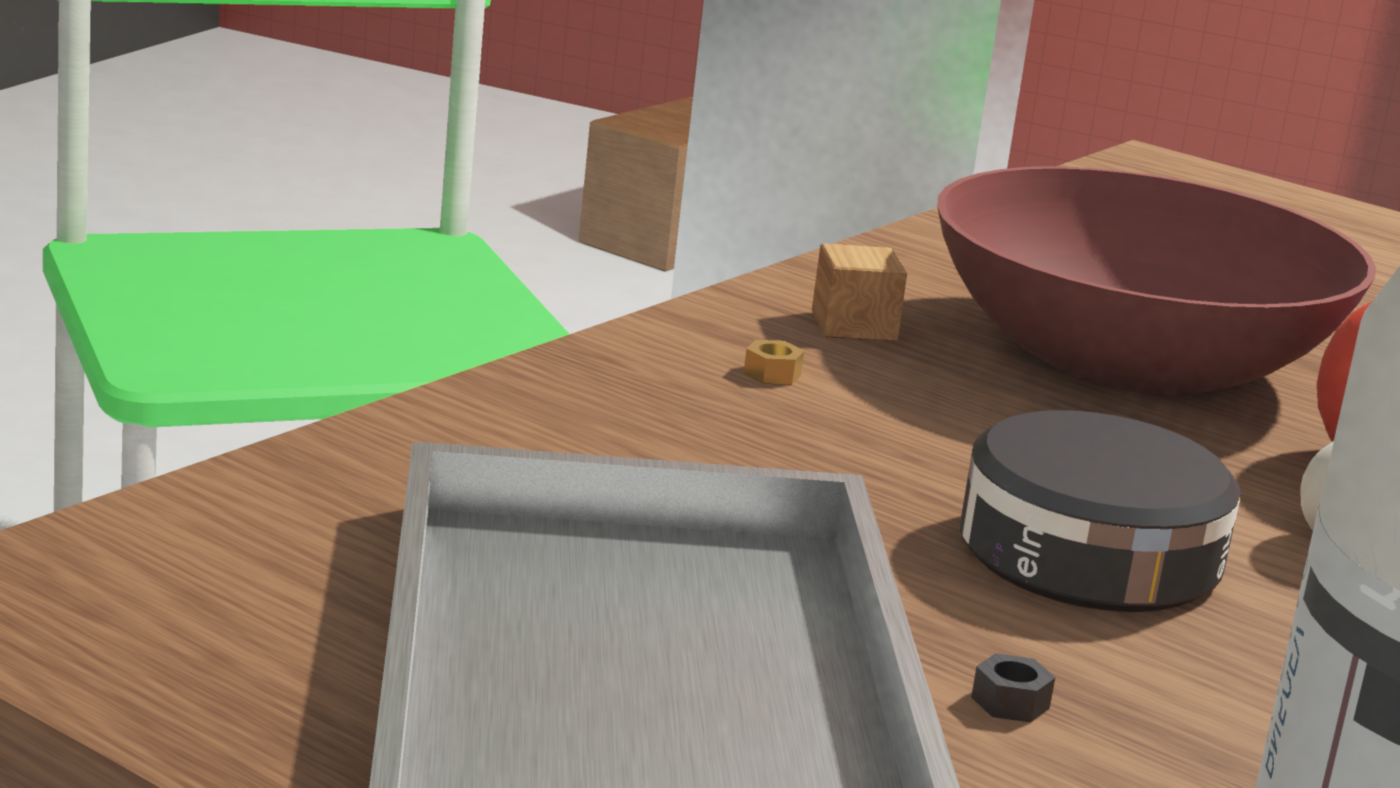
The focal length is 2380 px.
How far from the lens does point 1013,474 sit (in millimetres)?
732

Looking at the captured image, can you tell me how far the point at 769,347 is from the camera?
2.917ft

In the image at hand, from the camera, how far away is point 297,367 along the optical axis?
2.032 metres

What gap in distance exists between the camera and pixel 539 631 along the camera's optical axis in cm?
66.9

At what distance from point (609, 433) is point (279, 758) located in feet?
0.804

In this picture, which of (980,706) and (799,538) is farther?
(799,538)

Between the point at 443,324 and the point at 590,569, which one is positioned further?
the point at 443,324

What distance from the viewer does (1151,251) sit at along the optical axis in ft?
3.283

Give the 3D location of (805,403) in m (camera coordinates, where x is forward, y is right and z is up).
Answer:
(0.863, 0.038, -0.003)

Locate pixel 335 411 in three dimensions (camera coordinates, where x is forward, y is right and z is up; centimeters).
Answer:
(200.5, -30.8, -1.5)

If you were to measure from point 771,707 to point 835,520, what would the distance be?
11.5cm

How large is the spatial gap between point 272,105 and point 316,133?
7.46 inches

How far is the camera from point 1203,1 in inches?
164.56

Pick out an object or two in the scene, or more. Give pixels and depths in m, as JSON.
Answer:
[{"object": "cube", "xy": [859, 292], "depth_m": 0.925}, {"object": "can", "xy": [1099, 510], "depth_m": 0.716}]

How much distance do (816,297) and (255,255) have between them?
1.423 m

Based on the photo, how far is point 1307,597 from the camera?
1.401 ft

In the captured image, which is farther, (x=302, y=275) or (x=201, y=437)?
(x=201, y=437)

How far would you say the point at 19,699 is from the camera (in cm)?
61.0
